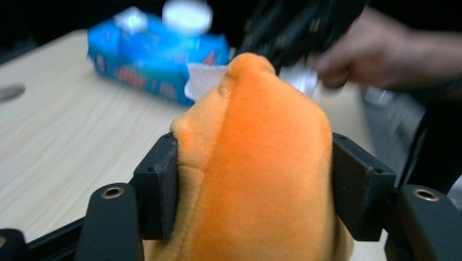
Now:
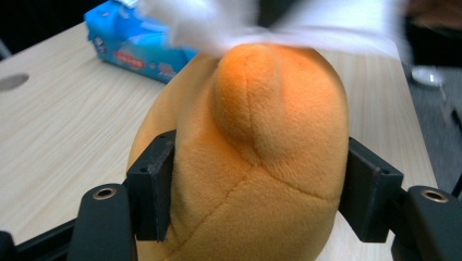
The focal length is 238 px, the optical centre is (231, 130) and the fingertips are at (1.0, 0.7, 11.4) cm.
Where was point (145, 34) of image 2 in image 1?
[148, 54]
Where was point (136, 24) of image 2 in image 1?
[139, 45]
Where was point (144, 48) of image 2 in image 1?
[146, 66]
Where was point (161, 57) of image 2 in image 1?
[162, 75]
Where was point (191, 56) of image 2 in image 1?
[187, 75]
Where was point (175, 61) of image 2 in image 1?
[175, 79]
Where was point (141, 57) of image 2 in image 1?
[142, 74]
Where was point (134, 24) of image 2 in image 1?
[137, 45]
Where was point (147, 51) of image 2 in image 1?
[149, 69]
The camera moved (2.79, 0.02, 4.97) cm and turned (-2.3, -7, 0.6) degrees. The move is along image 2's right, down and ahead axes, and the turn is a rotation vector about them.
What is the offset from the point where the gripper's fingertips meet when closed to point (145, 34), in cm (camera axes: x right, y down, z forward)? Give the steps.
In image 1: (148, 54)
Lens distortion: small
With the camera's turn undone = (148, 54) rotated by (2.3, 7, -0.6) degrees = (178, 47)
Disparity in x = 178 − 145 = 33 px
Pixels from centre = 178 − 231 = -53 px
Depth = (focal length × move right − pixels from centre × move ahead) ÷ disparity = (238 × 2.79 − (-53) × 4.97) ÷ 33 = (664.02 − (-263.41)) ÷ 33 = 927.43 ÷ 33 = 28.1 cm
Right of the camera ≈ -10.2 cm
Down from the camera ≈ -11.5 cm
From the fingertips = (right, down, depth) − fingertips = (-10.2, -11.5, 28.1) − (1.0, 0.7, 11.4) = (-11.2, -12.2, 16.7) cm
Would closing now pinch that exact spot? no
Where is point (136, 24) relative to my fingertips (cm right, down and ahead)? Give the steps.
In image 1: (139, 45)
Lens distortion: small
With the camera's turn undone = (139, 45) rotated by (2.3, 7, -0.6) degrees = (169, 38)
Disparity in x = 169 − 136 = 33 px
Pixels from centre = 169 − 231 = -62 px
Depth = (focal length × move right − pixels from centre × move ahead) ÷ disparity = (238 × 2.79 − (-62) × 4.97) ÷ 33 = (664.02 − (-308.14)) ÷ 33 = 972.16 ÷ 33 = 29.5 cm
Right of the camera ≈ -11.8 cm
Down from the camera ≈ -13.4 cm
From the fingertips = (right, down, depth) − fingertips = (-11.8, -13.4, 29.5) − (1.0, 0.7, 11.4) = (-12.8, -14.1, 18.1) cm
Would closing now pinch that exact spot? no
